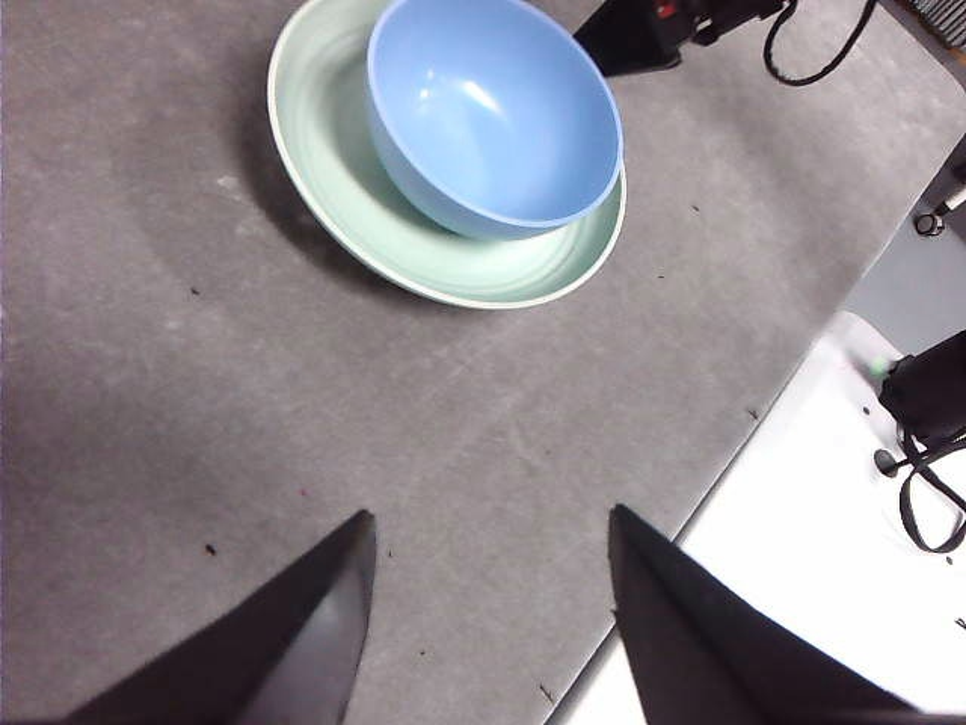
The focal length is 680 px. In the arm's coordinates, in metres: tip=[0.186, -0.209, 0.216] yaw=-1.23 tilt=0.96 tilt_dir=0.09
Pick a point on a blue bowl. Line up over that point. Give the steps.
Blue bowl: pixel (494, 121)
Where the gripper would land: (339, 678)
Offset right in the image: about 0.053 m
Offset up in the image: about 0.313 m
Image right, in the arm's axes = (cos(yaw), sin(yaw)) = (cos(-1.23), sin(-1.23)) = (0.334, -0.942)
Image up, in the arm's axes = (-sin(yaw), cos(yaw)) = (0.942, 0.334)
Move = offset right * image right + offset up * image up = 0.053 * (0.334, -0.942) + 0.313 * (0.942, 0.334) = (0.313, 0.055) m
Goal = tip + move = (0.186, -0.209) + (0.313, 0.055) = (0.499, -0.154) m
Length of the move = sqrt(0.313^2 + 0.055^2) = 0.318 m
Lined up already (within 0.02 m)? 0.318 >= 0.02, so no
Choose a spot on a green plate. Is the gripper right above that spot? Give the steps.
Green plate: pixel (317, 74)
Where the gripper would land: (339, 678)
Offset right in the image: about -0.054 m
Offset up in the image: about 0.306 m
Image right, in the arm's axes = (cos(yaw), sin(yaw)) = (cos(-1.23), sin(-1.23)) = (0.334, -0.942)
Image up, in the arm's axes = (-sin(yaw), cos(yaw)) = (0.942, 0.334)
Move = offset right * image right + offset up * image up = -0.054 * (0.334, -0.942) + 0.306 * (0.942, 0.334) = (0.270, 0.153) m
Goal = tip + move = (0.186, -0.209) + (0.270, 0.153) = (0.456, -0.056) m
Length of the move = sqrt(0.270^2 + 0.153^2) = 0.310 m
Lined up (within 0.02 m)? 0.310 >= 0.02, so no
